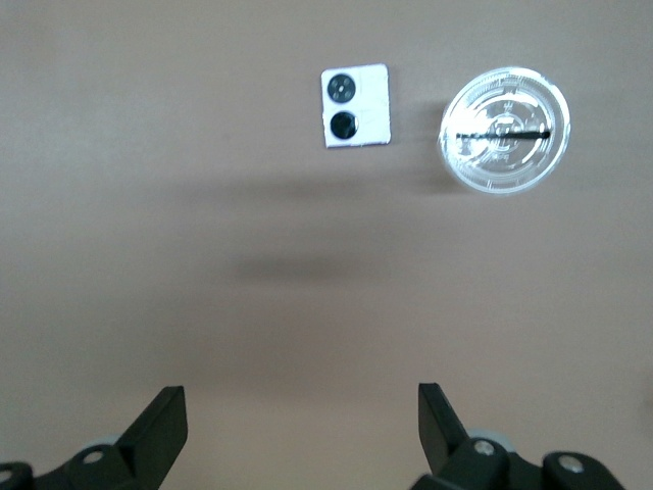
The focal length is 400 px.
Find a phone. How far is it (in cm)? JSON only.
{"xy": [356, 106], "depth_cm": 44.7}
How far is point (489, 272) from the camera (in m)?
0.48
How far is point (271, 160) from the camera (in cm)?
48.2
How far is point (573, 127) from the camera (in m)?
0.43
